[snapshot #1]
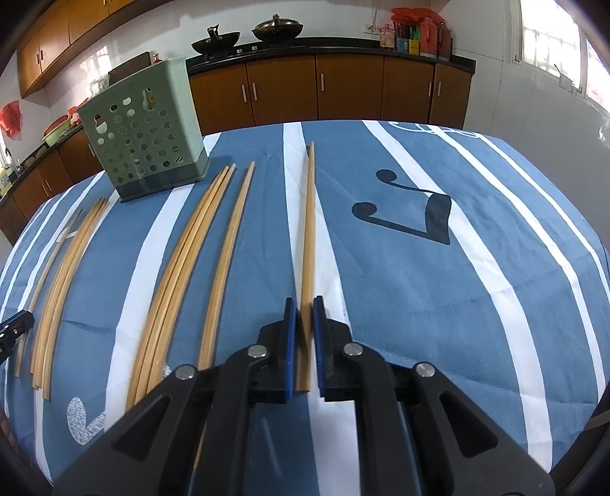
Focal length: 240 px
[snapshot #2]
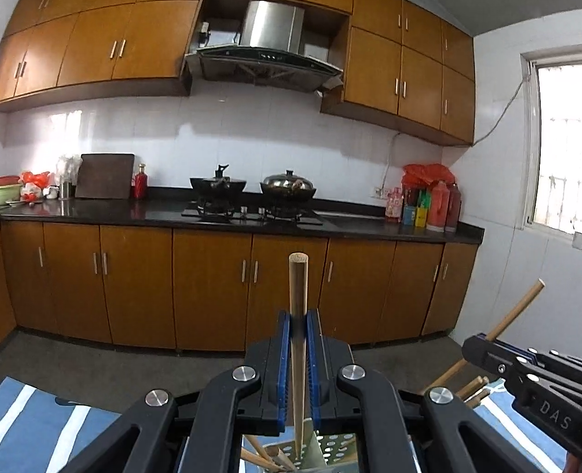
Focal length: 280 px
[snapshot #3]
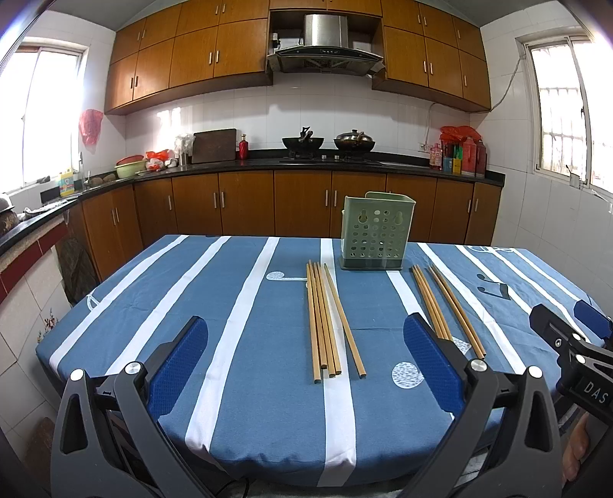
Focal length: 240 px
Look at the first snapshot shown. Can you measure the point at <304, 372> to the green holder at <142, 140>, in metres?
That's roughly 0.258 m.
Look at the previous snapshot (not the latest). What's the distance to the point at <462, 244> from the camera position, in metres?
Around 1.644 m.
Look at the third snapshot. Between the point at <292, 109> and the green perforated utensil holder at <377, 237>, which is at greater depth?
I think the point at <292, 109>.
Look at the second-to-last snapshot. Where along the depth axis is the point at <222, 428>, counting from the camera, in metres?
The camera is 0.055 m from the point at <222, 428>.
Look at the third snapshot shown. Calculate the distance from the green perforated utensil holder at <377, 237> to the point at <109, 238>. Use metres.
roughly 1.673 m
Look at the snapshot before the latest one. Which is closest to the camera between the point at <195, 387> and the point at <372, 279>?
That would be the point at <195, 387>.
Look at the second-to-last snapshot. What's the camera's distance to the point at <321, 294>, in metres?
Looks like 1.475 m.
